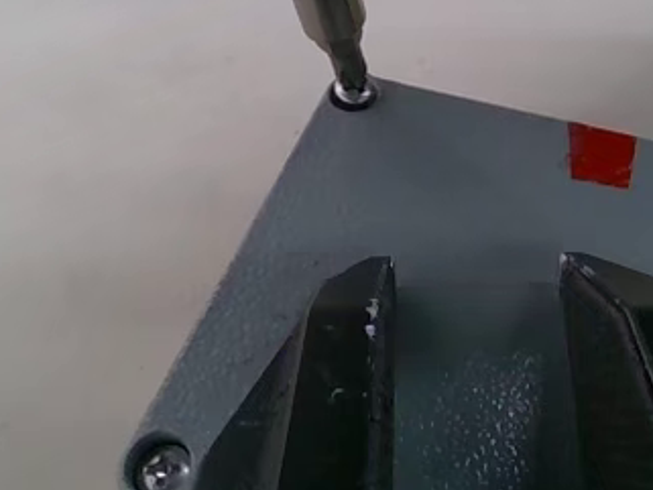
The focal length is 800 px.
Q1. depth from camera for the grey lid located at (462,190)
A1. 11.1 cm

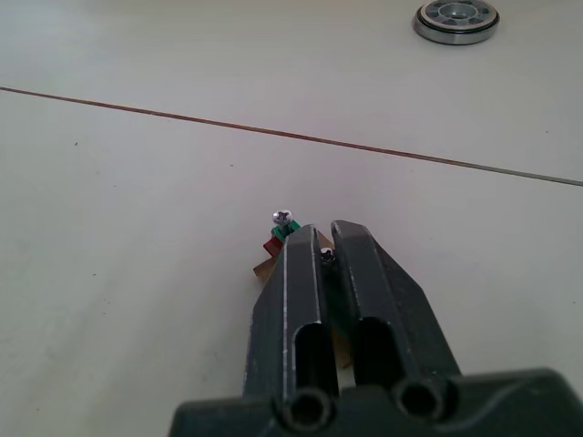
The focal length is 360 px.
Q2. depth from camera for point (47,313)
A2. 12.2 cm

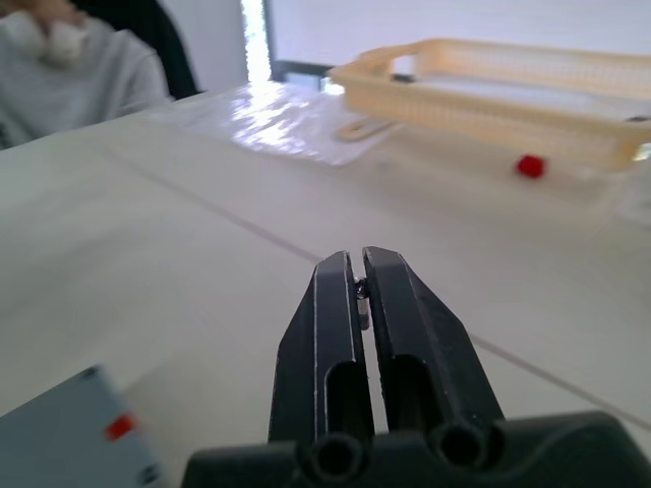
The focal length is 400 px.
Q3. depth from camera for point (105,51)
A3. 88.8 cm

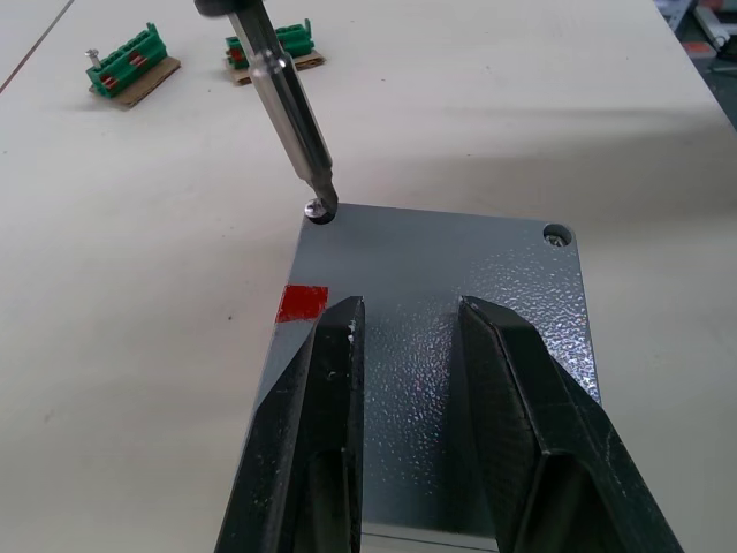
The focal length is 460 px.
Q4. depth from camera for the thin flat grey plastic lid located at (438,345)
A4. 10.0 cm

